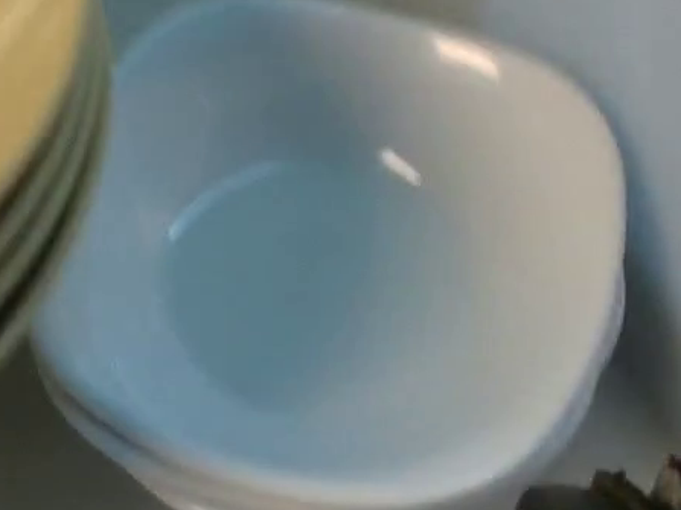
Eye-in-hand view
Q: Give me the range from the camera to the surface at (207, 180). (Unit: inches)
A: 12.9 in.
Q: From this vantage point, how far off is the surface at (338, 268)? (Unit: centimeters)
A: 32.1 cm.
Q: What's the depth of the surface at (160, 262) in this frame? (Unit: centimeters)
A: 31.0 cm.
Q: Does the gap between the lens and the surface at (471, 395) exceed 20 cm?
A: Yes.
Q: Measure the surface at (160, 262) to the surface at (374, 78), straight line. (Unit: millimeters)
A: 74 mm.
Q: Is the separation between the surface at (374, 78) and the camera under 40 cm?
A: Yes.
